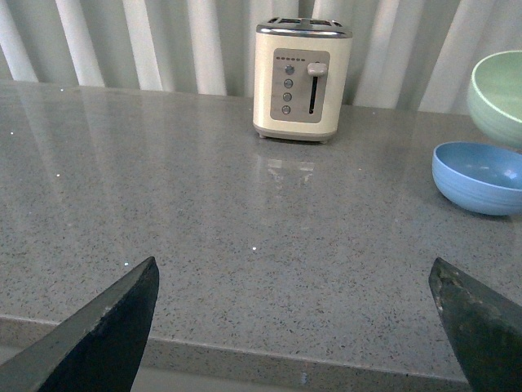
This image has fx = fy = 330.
| fingertips to the green bowl at <495, 86> | 43 centimeters |
| end effector to the blue bowl at <488, 192> axial | 23 centimeters |
| gripper lateral delta to the blue bowl at <488, 192> | Right: 24 centimeters |
